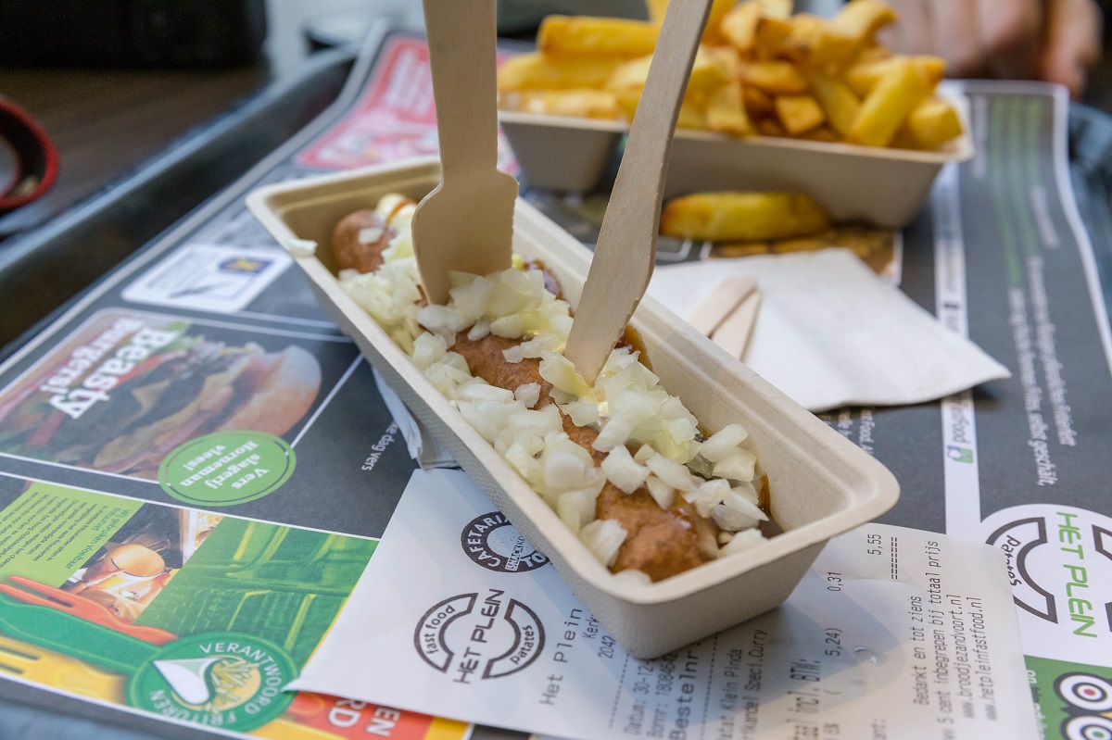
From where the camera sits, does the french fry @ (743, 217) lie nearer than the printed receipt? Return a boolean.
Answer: false
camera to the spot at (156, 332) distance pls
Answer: 38.5 cm
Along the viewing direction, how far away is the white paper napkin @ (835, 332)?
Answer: 37.5 cm
